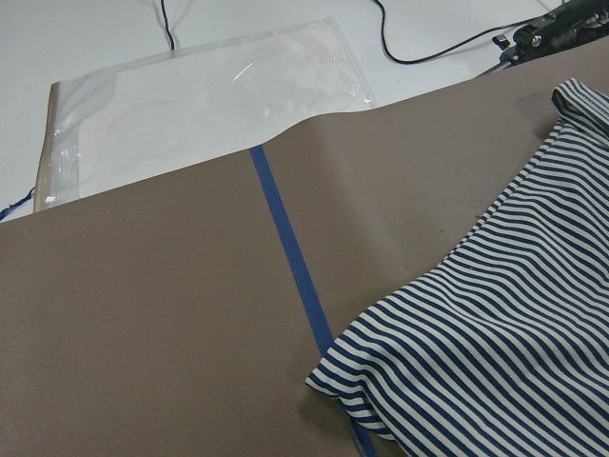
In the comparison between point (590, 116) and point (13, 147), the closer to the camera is point (590, 116).
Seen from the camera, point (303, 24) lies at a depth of 0.583 m.
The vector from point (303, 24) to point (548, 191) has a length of 0.418 m.
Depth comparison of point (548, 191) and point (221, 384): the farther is point (548, 191).
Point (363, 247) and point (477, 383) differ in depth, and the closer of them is point (477, 383).
